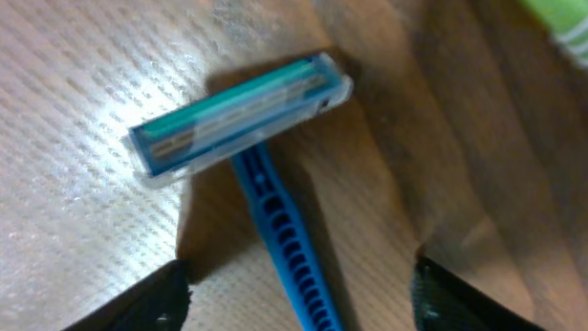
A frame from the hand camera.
Of point <109, 159> and point <351, 322>, the one sitting further away is point <351, 322>.
From the camera's viewpoint, the closer of point <41, 270> and point <145, 11> is point <145, 11>.
Point <156, 294> and point <351, 322> are 6.7 centimetres apart.
The camera sees point <573, 104> at a depth of 7.4 centimetres.
In the real scene, point <41, 270> and point <573, 104> are separated by 15.7 centimetres, point to point.
Point <145, 11> and point <579, 183> sit about 11.7 centimetres from each other.
Point <156, 294> lies at roughly 7.5 centimetres from the camera.
Relative to the camera, point <579, 183> sits at a depth of 8.3 centimetres.
